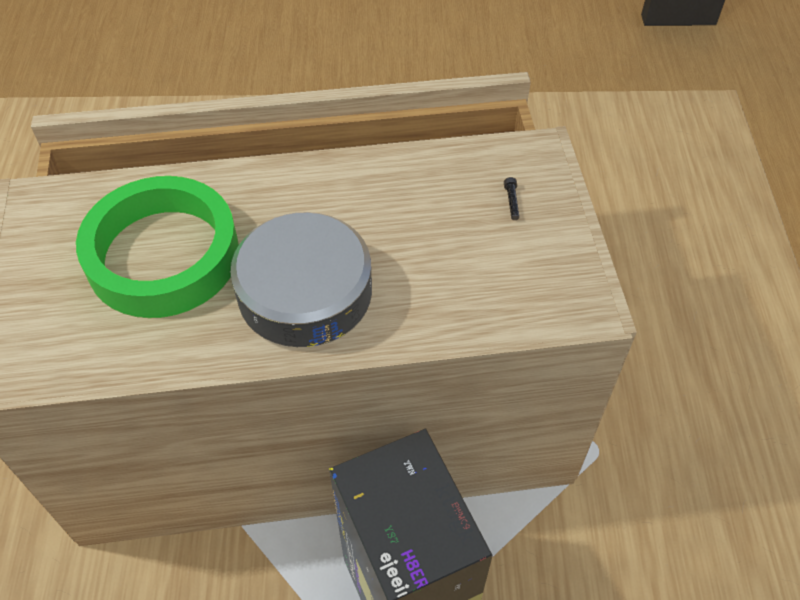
Query: Does the camera see the bolt located at [512, 197] at a greater distance than the spot at pixel [71, 169]?
Result: no
Query: Does the camera see the spot at pixel [462, 493] at a greater distance than the can located at [302, 279]?
Result: yes
Query: Does the camera see the spot at pixel [52, 270] at a greater distance than the spot at pixel [106, 2]?
Result: no
Query: Does the camera see the spot at pixel [282, 515] at a greater distance than the spot at pixel [238, 54]?
Result: no
Query: From this vantage point, how far off is the spot at pixel [321, 171] in inches? Roughly is fine.
Result: 24 inches
